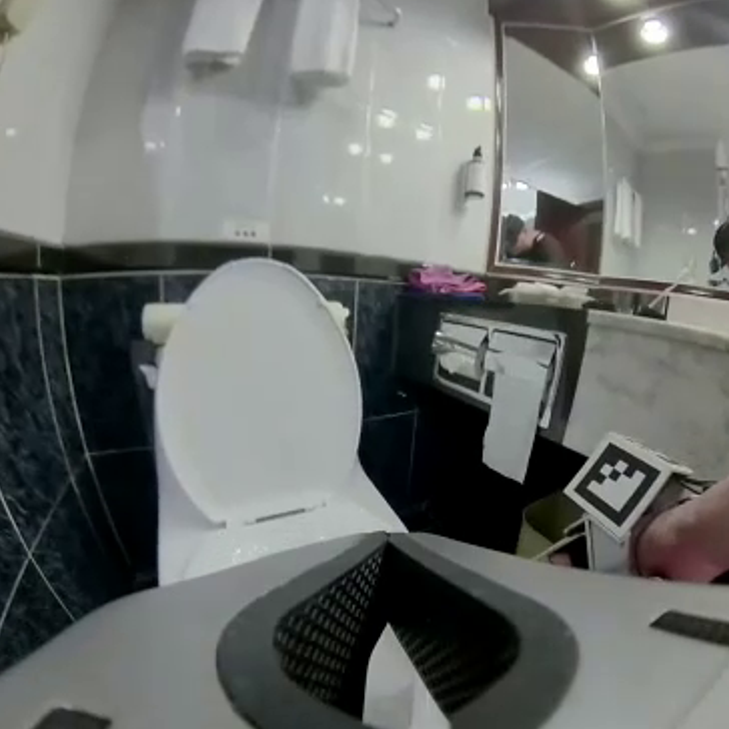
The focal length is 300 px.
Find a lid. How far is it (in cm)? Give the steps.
Position in the image: (261, 385)
Opposite edges: (158, 412), (355, 366)
Span in the image = √((355 − 158)² + (412 − 366)²) = 202 px
Real span ≈ 35.0 cm
Distance from the camera = focal length × real span ÷ span in the image = 300 × 35.0 ÷ 202 = 52.0 cm
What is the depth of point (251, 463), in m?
0.489
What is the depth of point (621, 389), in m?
0.371
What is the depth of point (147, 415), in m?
0.595
